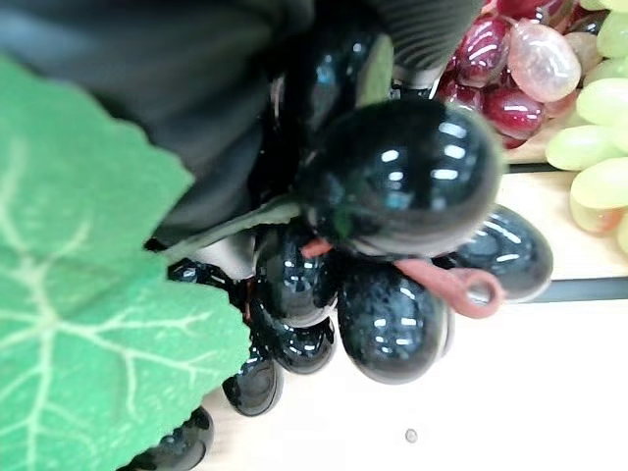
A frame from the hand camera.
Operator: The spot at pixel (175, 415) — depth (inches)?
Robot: About 2.4 inches.
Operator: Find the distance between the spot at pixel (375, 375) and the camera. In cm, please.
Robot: About 7.6 centimeters.
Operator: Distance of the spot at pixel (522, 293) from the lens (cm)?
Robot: About 7.9 centimeters.
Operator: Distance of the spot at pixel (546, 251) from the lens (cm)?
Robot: About 7.8 centimeters.
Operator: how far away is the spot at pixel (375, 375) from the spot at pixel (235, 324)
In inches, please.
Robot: About 1.5 inches.
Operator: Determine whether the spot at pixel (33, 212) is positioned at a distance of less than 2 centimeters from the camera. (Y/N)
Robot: N.
